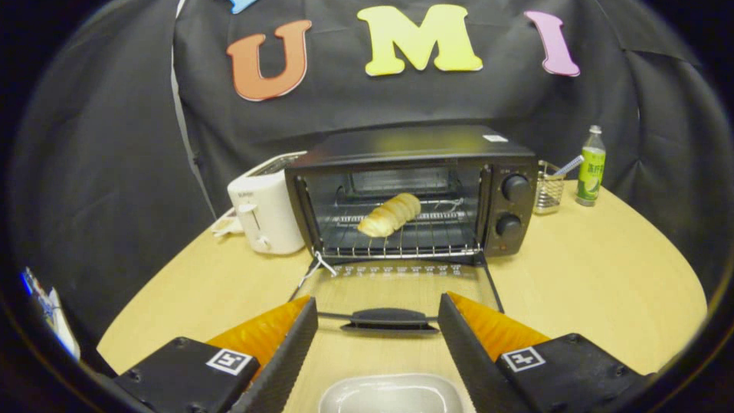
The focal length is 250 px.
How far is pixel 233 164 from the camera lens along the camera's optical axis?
0.776 meters

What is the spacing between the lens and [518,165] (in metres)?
0.254

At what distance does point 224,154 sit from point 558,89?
1189 mm

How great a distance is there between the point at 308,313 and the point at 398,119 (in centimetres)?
65.3

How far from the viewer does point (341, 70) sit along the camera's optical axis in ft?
2.003

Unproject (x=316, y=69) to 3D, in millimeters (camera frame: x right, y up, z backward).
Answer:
(-157, 464, -610)

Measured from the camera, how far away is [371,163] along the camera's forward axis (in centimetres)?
28.8

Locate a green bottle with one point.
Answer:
[591,168]

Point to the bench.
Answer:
[594, 283]

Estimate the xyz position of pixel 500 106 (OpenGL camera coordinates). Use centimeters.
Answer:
(39.6, 34.1, -59.8)

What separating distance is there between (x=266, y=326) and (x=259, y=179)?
321 mm

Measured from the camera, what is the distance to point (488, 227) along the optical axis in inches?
11.97

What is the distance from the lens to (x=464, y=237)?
13.84 inches

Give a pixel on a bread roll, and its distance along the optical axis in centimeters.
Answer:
(390, 214), 34.3 centimeters

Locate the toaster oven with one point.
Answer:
[414,191]

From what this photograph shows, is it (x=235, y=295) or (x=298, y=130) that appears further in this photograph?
(x=298, y=130)

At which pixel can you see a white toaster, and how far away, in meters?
(263, 211), 0.372 meters

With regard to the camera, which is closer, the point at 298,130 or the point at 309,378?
the point at 309,378

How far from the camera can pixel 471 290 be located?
29.8 cm

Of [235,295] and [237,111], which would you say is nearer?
[235,295]

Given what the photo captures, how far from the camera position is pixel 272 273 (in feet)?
1.263

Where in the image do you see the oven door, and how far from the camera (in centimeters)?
(397, 290), 32.3 centimeters

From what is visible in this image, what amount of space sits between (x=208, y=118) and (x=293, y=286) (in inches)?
29.75
